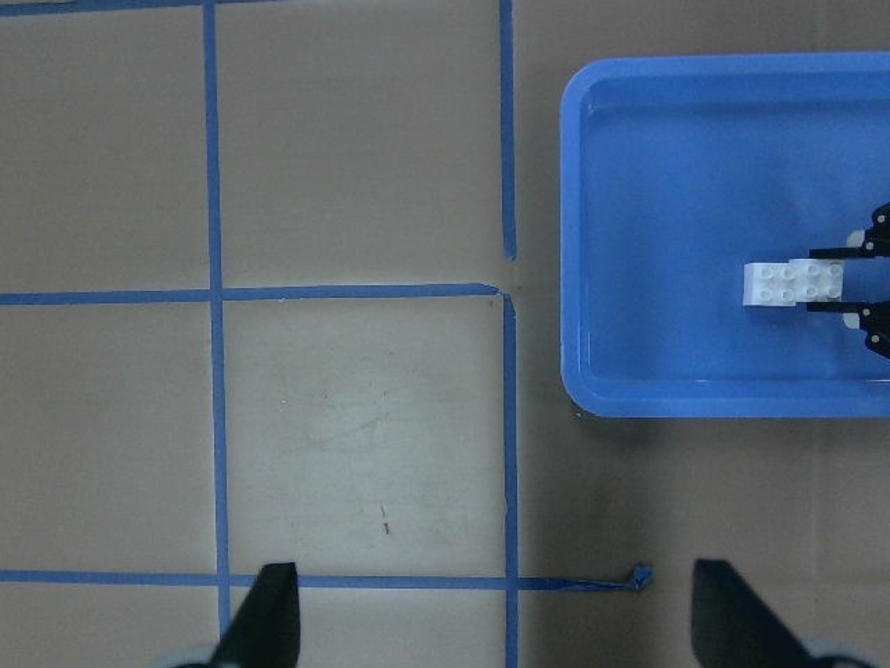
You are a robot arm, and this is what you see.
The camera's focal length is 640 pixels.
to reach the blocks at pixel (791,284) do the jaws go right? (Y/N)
Y
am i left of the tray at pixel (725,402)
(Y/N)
Y
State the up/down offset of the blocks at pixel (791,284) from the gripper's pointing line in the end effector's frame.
6 cm up
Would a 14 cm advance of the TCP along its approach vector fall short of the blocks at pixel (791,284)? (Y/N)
Y
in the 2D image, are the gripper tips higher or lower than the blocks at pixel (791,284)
lower
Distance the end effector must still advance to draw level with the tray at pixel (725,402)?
32 cm
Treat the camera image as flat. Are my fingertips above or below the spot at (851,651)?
above
